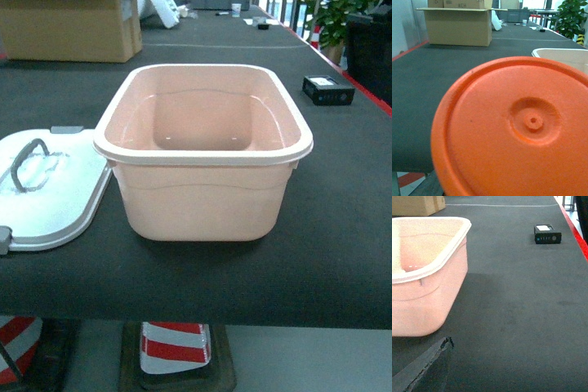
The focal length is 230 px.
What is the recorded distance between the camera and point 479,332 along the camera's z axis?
1.435 feet

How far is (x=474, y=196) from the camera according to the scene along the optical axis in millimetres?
1888

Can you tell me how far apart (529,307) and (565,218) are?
0.861m

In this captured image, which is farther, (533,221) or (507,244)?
(533,221)

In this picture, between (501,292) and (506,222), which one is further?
(506,222)

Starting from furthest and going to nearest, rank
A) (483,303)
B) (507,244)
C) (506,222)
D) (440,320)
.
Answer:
(506,222) > (507,244) > (483,303) > (440,320)

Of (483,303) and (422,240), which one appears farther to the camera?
(422,240)

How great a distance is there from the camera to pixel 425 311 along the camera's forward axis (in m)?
0.391

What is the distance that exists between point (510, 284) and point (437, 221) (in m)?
0.245

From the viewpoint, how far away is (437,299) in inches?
15.84

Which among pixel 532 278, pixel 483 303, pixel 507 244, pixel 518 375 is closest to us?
pixel 518 375

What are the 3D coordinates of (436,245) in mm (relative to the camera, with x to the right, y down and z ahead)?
(-142, -129, 626)

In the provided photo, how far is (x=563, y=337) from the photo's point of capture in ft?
1.332

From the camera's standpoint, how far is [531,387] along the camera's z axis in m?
0.351

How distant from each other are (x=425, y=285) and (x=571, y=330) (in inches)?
10.79

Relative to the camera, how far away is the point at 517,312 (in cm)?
48.2

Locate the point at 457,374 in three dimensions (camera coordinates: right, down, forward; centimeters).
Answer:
(-5.2, 13.1, 37.5)

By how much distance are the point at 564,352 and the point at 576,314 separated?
0.377ft

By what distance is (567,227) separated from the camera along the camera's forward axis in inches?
40.01

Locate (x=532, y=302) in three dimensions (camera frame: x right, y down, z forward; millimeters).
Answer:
(97, 20, 508)

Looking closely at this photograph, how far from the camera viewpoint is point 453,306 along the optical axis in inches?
20.31

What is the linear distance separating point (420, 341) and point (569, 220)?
0.994m

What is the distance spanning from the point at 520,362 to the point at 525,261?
1.322 feet
